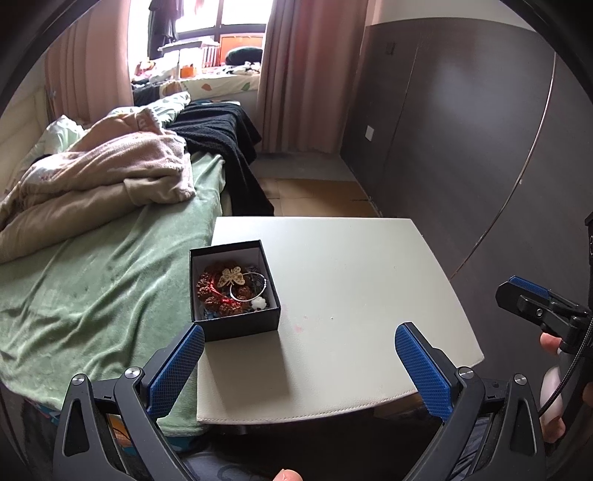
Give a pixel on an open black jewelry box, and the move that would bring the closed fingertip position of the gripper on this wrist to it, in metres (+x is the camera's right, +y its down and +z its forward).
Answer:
[237, 326], offset (-0.072, 0.047, 0.124)

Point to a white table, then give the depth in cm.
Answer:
[352,281], 36.5 cm

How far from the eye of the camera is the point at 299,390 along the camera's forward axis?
24.1cm

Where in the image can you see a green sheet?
[92,289]

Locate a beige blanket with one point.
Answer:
[103,173]

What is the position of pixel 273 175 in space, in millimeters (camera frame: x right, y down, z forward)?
(-162, -536, 1434)

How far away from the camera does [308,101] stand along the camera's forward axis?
4.392 ft

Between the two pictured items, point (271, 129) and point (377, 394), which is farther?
point (271, 129)

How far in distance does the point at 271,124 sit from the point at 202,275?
1.482m

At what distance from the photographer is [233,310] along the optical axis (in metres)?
0.262

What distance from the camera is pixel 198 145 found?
61.7 cm

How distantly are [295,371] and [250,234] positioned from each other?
25.5 cm

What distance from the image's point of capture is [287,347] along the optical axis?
0.915 ft

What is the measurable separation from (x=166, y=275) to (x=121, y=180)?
28.5 centimetres

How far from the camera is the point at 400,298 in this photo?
1.143 ft

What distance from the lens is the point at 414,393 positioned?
0.786ft

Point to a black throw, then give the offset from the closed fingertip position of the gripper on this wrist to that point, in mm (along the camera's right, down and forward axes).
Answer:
[222,136], offset (-268, -461, 564)

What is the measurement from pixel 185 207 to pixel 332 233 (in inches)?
12.75

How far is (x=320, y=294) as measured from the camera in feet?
1.124

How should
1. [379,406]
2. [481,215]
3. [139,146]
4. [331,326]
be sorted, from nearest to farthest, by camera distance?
[379,406], [331,326], [139,146], [481,215]

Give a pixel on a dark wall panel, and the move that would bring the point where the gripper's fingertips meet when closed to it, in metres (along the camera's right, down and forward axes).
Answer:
(463, 147), offset (0.601, -0.434, 0.468)

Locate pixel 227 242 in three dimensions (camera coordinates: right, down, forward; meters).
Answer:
(-0.125, -0.026, 0.391)

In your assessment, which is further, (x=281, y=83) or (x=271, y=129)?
(x=271, y=129)
